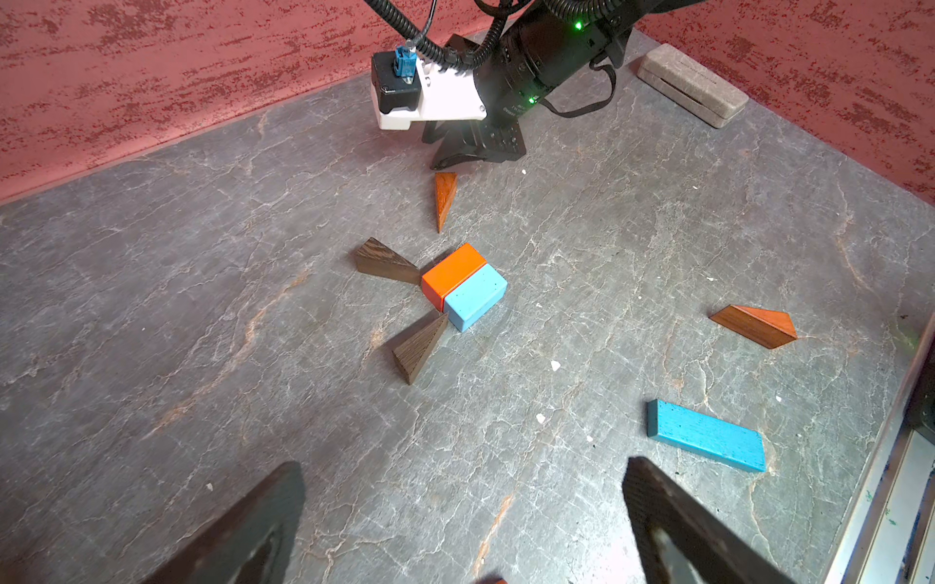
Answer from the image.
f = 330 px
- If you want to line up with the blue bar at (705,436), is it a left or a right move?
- right
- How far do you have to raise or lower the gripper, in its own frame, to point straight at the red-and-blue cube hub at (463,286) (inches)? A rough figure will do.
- down 2 inches
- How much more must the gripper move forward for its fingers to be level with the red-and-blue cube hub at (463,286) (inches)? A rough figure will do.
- 8 inches
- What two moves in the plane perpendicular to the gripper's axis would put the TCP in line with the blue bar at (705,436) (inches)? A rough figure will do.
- right 8 inches, down 6 inches
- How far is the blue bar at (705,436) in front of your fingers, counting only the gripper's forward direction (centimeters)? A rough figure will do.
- 13 centimeters
